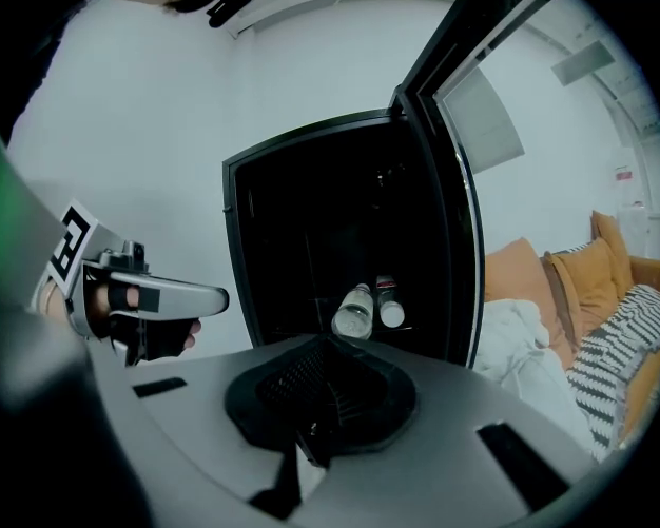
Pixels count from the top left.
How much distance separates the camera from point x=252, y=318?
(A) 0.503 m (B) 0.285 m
(B)
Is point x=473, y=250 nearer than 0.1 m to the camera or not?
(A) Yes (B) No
(B)
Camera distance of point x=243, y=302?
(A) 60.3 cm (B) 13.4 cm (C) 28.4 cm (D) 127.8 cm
(C)
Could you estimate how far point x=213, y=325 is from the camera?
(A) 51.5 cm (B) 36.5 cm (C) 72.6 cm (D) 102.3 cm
(A)
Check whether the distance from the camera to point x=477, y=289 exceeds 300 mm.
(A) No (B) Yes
(A)
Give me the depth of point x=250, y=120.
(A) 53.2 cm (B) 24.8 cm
(A)
